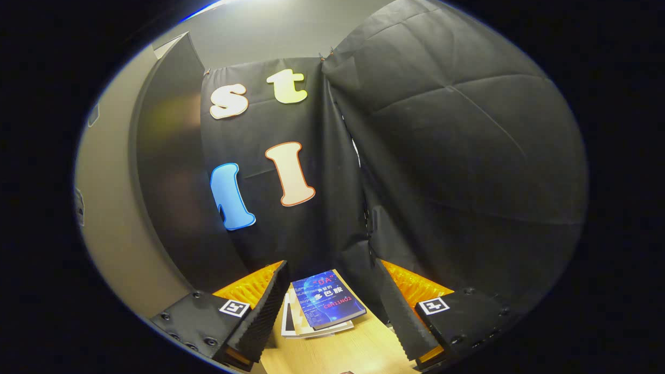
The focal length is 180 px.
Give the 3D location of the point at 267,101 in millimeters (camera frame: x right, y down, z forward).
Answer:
(-323, -489, 725)

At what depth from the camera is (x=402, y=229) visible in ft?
2.183

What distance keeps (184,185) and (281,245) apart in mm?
559

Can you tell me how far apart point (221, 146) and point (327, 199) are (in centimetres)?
57.6

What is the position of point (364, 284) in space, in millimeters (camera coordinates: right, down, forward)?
(176, 611, 807)

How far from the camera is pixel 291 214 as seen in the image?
768 millimetres

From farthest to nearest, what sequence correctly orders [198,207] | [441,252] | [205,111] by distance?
[205,111] → [441,252] → [198,207]

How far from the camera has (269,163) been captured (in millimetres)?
729

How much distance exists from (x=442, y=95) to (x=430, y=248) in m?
0.555

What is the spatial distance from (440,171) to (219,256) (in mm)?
671

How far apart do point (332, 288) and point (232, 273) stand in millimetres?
320

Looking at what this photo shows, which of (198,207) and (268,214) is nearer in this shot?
(198,207)

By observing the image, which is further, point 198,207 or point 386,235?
point 386,235

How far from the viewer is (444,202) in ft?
1.420

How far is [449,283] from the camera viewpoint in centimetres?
43.0

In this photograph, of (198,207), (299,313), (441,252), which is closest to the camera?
(198,207)

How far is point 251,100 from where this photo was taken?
69.0cm

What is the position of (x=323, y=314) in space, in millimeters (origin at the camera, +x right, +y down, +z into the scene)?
(-26, 402, 359)

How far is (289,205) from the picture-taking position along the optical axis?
2.501 ft

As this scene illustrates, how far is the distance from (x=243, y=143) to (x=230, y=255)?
52.9cm

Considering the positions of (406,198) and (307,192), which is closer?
(406,198)

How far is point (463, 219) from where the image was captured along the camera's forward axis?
1.229 ft

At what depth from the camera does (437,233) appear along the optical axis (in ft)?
1.569
